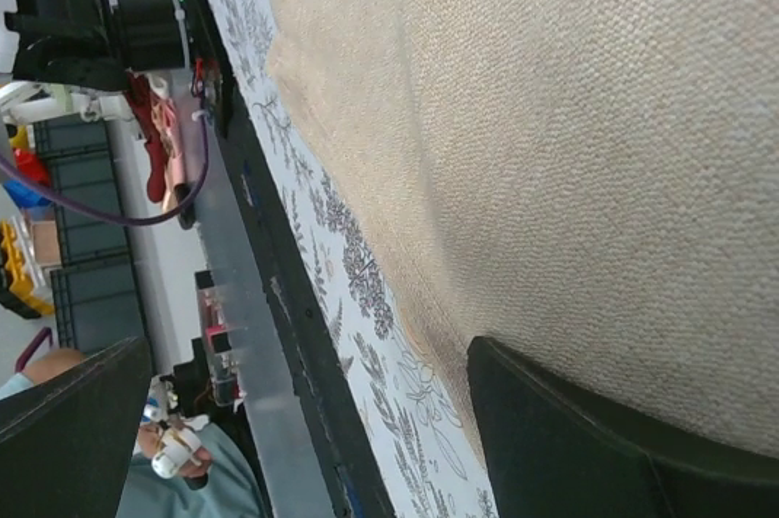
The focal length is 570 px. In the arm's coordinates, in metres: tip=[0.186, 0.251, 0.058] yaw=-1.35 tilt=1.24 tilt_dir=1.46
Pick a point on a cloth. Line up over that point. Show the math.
Cloth: at (535, 104)
Where the gripper would land: (438, 320)
Error right in the picture ≈ 0.023 m
Error up in the picture ≈ 0.067 m
Picture right, in the arm's axes = (cos(yaw), sin(yaw)) = (cos(-1.35), sin(-1.35)) = (0.219, -0.976)
Picture up, in the arm's axes = (-sin(yaw), cos(yaw)) = (0.976, 0.219)
Move = error right × picture right + error up × picture up = 0.023 × (0.219, -0.976) + 0.067 × (0.976, 0.219) = (0.070, -0.008) m
Target = tip + move = (0.186, 0.251) + (0.070, -0.008) = (0.256, 0.243) m
Length of the move = √(0.070² + (-0.008)²) = 0.070 m
Lined up already (within 0.02 m)? 0.070 ≥ 0.02, so no
